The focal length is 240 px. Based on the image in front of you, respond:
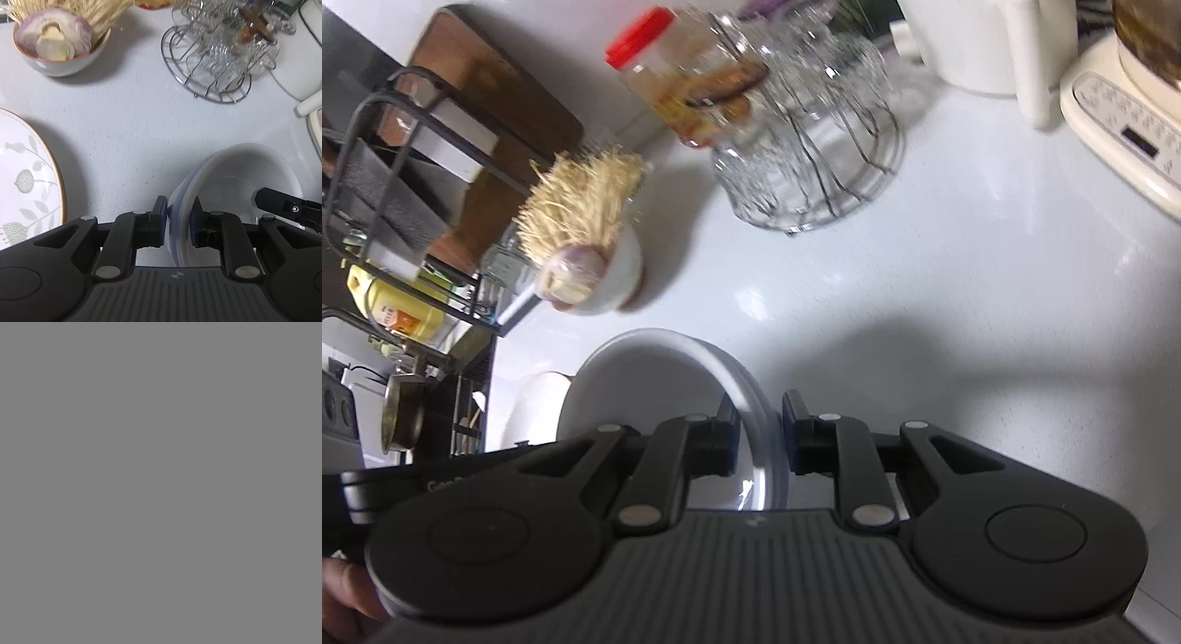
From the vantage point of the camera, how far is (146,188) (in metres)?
0.27

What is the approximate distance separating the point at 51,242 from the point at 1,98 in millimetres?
244

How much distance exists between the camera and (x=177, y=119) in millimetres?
308

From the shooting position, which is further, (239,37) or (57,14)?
(239,37)

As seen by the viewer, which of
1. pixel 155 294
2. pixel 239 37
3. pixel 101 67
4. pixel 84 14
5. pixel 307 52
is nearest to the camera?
pixel 155 294

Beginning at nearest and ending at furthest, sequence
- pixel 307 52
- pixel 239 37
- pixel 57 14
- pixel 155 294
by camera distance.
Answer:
1. pixel 155 294
2. pixel 57 14
3. pixel 239 37
4. pixel 307 52

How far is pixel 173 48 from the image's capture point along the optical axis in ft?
1.12

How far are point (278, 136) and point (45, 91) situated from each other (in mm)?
363

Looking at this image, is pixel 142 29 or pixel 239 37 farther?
pixel 142 29

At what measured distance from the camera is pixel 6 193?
204 millimetres

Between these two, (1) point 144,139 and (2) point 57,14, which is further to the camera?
(1) point 144,139

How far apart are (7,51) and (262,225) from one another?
0.35 metres

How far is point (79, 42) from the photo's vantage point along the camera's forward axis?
0.646ft

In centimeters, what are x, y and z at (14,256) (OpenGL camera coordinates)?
(-4.8, -3.2, -6.1)

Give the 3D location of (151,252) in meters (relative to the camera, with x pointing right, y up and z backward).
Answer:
(-0.012, -0.098, -0.241)

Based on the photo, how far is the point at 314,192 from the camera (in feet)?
1.18

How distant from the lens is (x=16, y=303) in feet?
0.14

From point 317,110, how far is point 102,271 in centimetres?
47.6

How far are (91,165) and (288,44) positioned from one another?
0.39 metres

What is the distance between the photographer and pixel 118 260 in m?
0.07

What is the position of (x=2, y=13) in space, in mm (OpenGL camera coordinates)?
(-249, 218, -246)

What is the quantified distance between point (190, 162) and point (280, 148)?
17.4 centimetres

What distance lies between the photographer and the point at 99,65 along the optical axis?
0.963 ft
